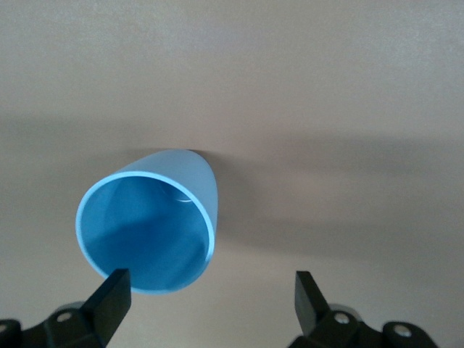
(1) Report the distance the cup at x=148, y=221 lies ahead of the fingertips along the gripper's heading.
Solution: Roughly 6.1 cm.
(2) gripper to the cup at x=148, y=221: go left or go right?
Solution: Left.
